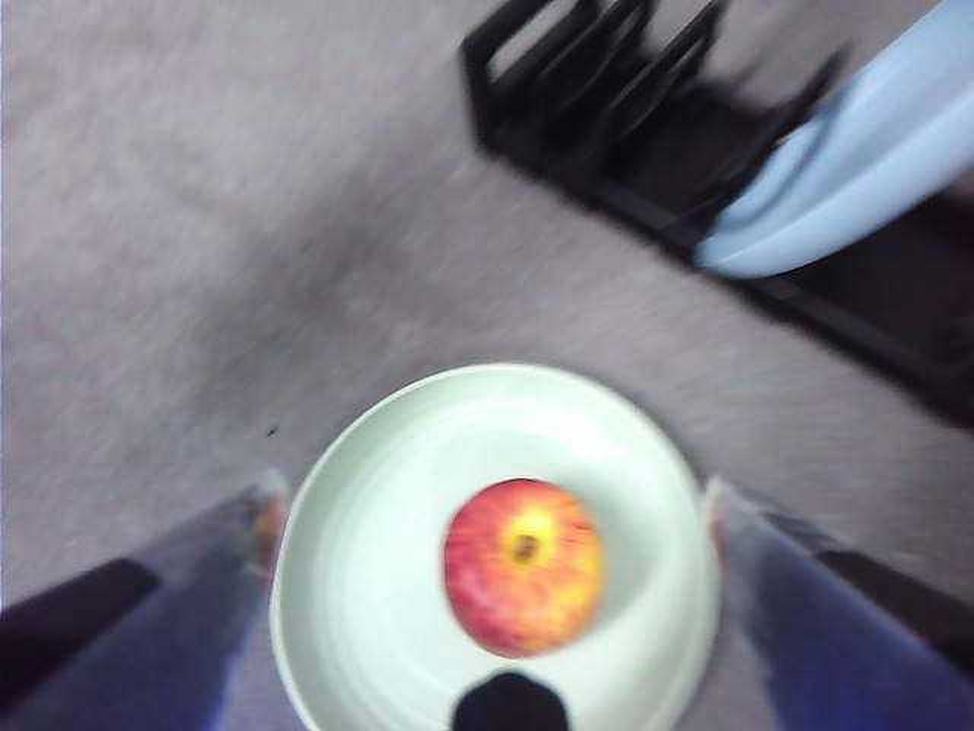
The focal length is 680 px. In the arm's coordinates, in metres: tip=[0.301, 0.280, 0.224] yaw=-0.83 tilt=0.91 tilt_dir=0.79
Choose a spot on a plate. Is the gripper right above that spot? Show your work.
Plate: at (373, 654)
Going straight down, the gripper lands at: (519, 627)
Error right in the picture ≈ -0.068 m
Error up in the picture ≈ 0.000 m
Picture right, in the arm's axes = (cos(yaw), sin(yaw)) = (cos(-0.83), sin(-0.83)) = (0.675, -0.738)
Picture up, in the arm's axes = (-sin(yaw), cos(yaw)) = (0.738, 0.675)
Move = error right × picture right + error up × picture up = -0.068 × (0.675, -0.738) + 0.000 × (0.738, 0.675) = (-0.046, 0.050) m
New position = tip + move = (0.301, 0.280) + (-0.046, 0.050) = (0.255, 0.330) m
Length of the move = √((-0.046)² + 0.050²) = 0.068 m
Lined up (within 0.02 m)? 0.068 ≥ 0.02, so no
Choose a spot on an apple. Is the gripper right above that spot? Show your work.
Apple: at (522, 549)
Going straight down, the gripper lands at: (519, 627)
Error right in the picture ≈ 0.002 m
Error up in the picture ≈ 0.030 m
Picture right, in the arm's axes = (cos(yaw), sin(yaw)) = (cos(-0.83), sin(-0.83)) = (0.675, -0.738)
Picture up, in the arm's axes = (-sin(yaw), cos(yaw)) = (0.738, 0.675)
Move = error right × picture right + error up × picture up = 0.002 × (0.675, -0.738) + 0.030 × (0.738, 0.675) = (0.023, 0.019) m
New position = tip + move = (0.301, 0.280) + (0.023, 0.019) = (0.324, 0.299) m
Length of the move = √(0.023² + 0.019²) = 0.030 m
Lined up (within 0.02 m)? 0.030 ≥ 0.02, so no
